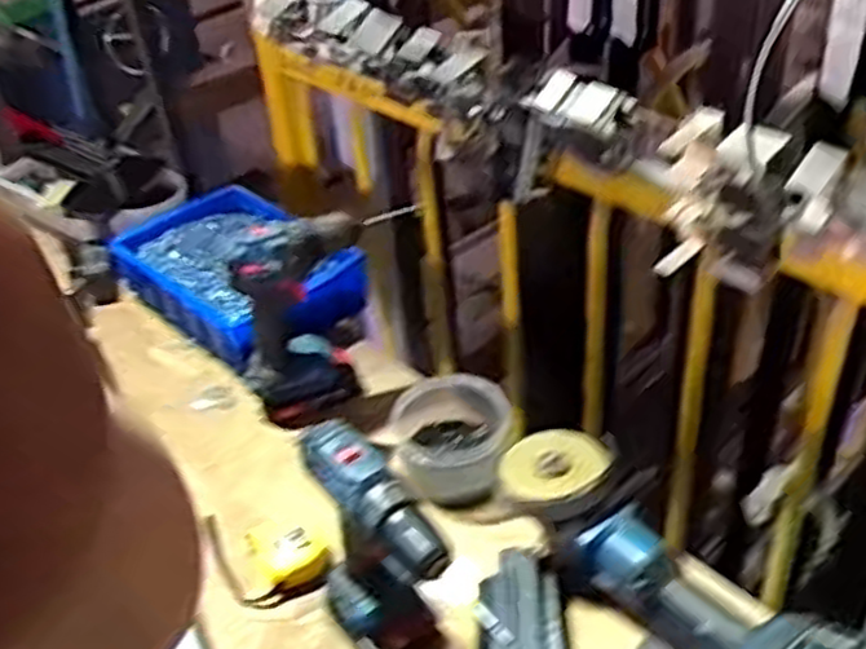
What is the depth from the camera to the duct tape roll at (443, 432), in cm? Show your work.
Edges: (454, 372), (454, 508)
Real size across the view ≈ 14.5 cm
Apparent size = 508 - 372 = 136 px
Focal length ≈ 910 px
Distance = focal length × real size / apparent size = 910 × 14.5 / 136 = 97.0 cm
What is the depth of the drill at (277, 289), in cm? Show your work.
Edges: (297, 217), (291, 427)
Real size across the view ≈ 24.0 cm
Apparent size = √((297 - 291)² + (427 - 217)²) = 210 px
Distance = focal length × real size / apparent size = 910 × 24.0 / 210 = 104.0 cm
